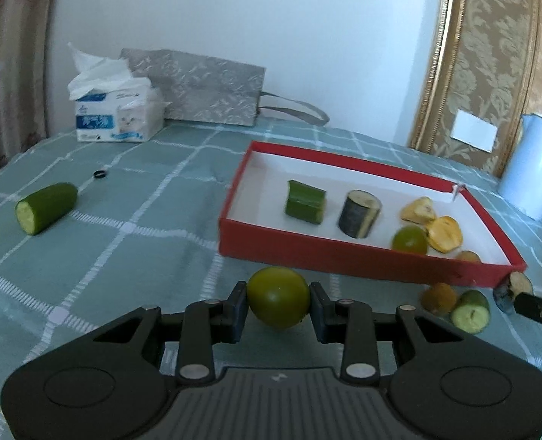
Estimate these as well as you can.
<question>Tell me which of the spot at pixel x=315, y=134 and the spot at pixel x=180, y=255 is more distant from the lens.</question>
<answer>The spot at pixel x=315, y=134</answer>
<question>If I'm looking through this camera, how far away is the spot at pixel x=464, y=132?</question>
<answer>Approx. 67.8 cm</answer>
<question>Is the spot at pixel x=233, y=332 nearer the camera than the spot at pixel x=86, y=226, or is it the reverse?</question>
<answer>The spot at pixel x=233, y=332</answer>
<question>Give the 3D distance separating the spot at pixel x=233, y=332 and the spot at pixel x=180, y=255.</question>
<answer>Approx. 12.8 cm</answer>
<question>Depth estimate for the spot at pixel x=265, y=40, please.</question>
<answer>Approx. 68.0 cm</answer>
